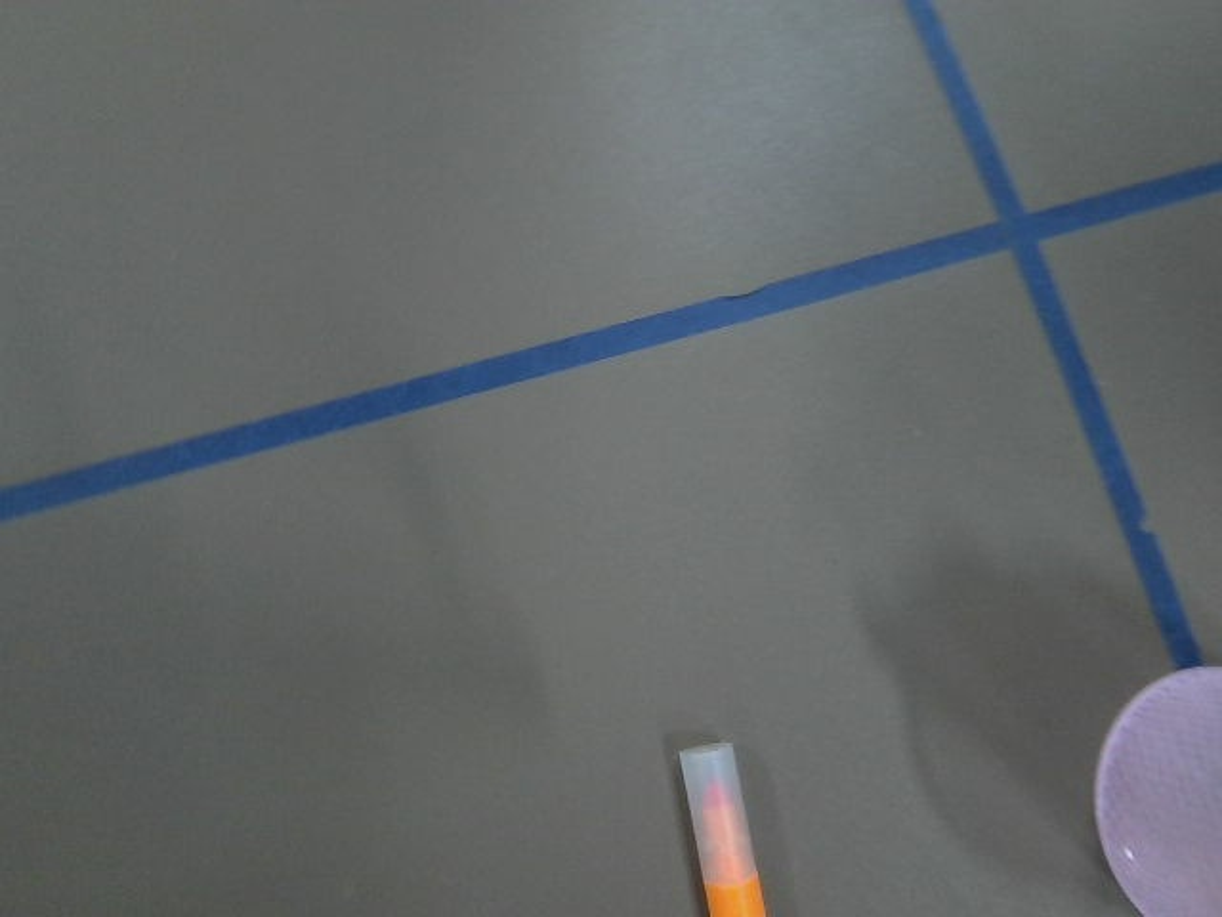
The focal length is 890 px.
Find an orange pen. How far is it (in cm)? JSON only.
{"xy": [711, 772], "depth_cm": 25.3}
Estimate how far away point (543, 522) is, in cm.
27.4
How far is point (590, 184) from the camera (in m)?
0.294
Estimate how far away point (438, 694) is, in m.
0.264
